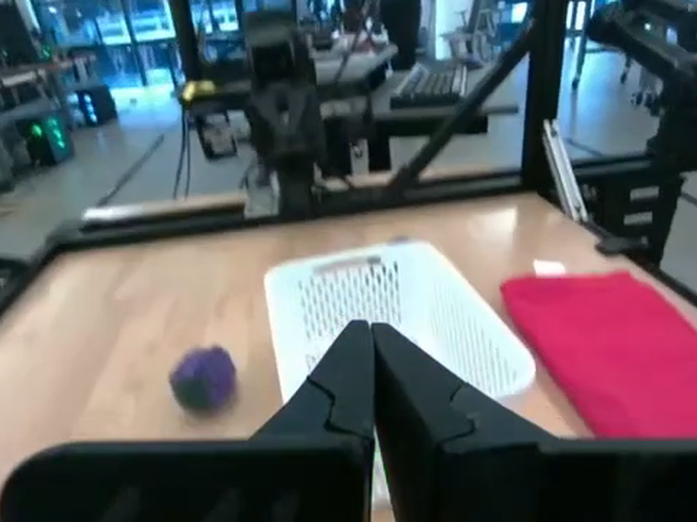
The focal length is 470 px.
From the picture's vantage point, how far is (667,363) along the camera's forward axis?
358mm

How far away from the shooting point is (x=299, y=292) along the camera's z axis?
1.283ft

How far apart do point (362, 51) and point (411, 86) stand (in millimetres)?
196

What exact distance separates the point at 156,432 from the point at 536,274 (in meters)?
0.367

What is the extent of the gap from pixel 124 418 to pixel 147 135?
4382 millimetres

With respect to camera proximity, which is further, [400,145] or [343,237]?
[400,145]

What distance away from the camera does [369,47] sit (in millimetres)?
1177

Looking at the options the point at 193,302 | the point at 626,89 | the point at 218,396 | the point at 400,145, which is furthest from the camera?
the point at 626,89

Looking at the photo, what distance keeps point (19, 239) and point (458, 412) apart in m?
3.238

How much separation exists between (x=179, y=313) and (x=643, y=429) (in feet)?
1.394

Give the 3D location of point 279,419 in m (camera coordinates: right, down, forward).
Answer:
(-0.009, 0.022, 0.063)

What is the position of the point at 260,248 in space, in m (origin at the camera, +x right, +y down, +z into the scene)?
(-0.116, -0.016, 0.617)

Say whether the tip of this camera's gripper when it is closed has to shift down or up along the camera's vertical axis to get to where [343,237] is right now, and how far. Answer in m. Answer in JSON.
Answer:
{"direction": "up", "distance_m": 0.052}

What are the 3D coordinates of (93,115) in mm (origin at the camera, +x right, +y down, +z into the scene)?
(-2345, -1341, 4228)

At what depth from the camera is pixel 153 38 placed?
4.048 m

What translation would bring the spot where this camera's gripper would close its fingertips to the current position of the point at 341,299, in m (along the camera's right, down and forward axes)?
(-0.012, 0.013, 0.292)

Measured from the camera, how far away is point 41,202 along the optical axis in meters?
3.148

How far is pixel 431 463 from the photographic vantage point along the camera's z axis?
0.208 feet

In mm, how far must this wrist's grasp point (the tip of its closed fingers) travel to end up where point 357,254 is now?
288

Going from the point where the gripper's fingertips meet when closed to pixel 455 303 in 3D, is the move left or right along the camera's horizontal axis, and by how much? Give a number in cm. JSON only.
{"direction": "right", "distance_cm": 7.8}

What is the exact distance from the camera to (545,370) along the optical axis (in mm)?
382

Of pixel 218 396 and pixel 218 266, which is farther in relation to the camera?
pixel 218 266

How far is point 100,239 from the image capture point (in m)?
0.659

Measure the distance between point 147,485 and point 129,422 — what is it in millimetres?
388

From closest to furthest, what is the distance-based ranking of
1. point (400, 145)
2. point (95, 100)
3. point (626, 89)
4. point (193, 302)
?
point (193, 302) → point (400, 145) → point (626, 89) → point (95, 100)

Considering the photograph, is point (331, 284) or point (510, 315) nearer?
point (331, 284)

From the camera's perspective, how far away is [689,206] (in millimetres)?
2220
